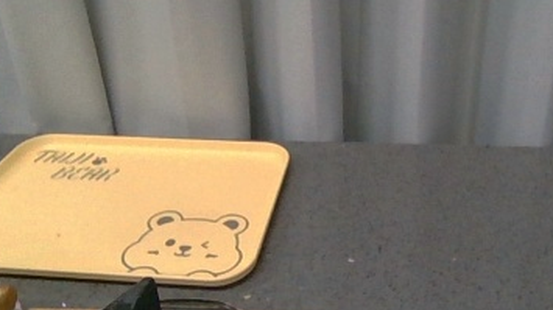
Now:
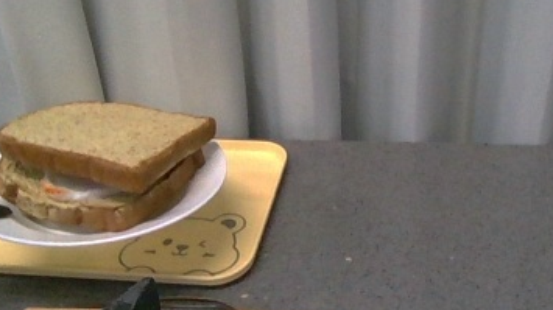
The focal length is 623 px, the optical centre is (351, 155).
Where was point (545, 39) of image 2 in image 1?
[548, 41]
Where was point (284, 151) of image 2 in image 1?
[286, 153]
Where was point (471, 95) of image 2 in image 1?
[473, 97]
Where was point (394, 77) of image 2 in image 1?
[397, 78]
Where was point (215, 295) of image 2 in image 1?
[218, 296]
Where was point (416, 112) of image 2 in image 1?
[418, 114]
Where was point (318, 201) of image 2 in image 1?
[320, 202]
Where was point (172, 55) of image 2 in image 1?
[174, 56]
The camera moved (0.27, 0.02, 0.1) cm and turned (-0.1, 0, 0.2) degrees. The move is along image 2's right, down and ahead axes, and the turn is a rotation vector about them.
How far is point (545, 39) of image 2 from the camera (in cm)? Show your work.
Match in image 1: (548, 41)
Lens distortion: small
With the camera's turn undone = (548, 41) rotated by (0.1, 0, -0.2) degrees = (548, 39)
Parallax in x = 548 - 545 = 3 px, too small to triangulate
Estimated depth: about 66.8 cm
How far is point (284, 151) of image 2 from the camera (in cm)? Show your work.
Match in image 1: (286, 153)
Lens distortion: small
With the camera's turn undone = (286, 153) rotated by (0.1, 0, -0.2) degrees = (286, 152)
Parallax in x = 286 - 284 = 2 px, too small to triangulate
Estimated depth: about 69.1 cm
